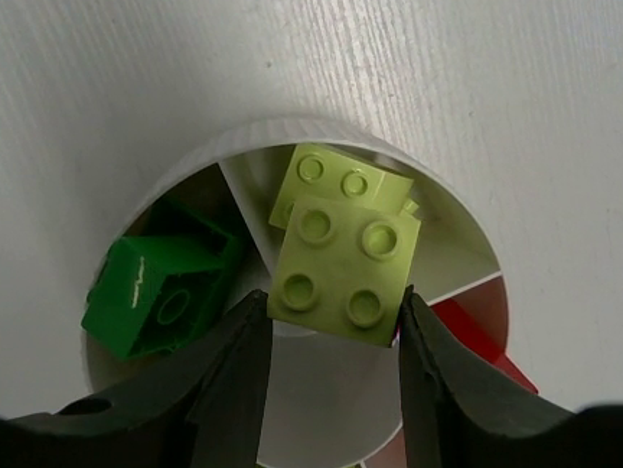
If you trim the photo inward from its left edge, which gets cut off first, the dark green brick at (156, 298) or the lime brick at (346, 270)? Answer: the dark green brick
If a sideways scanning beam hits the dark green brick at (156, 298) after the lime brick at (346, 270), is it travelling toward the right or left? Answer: left
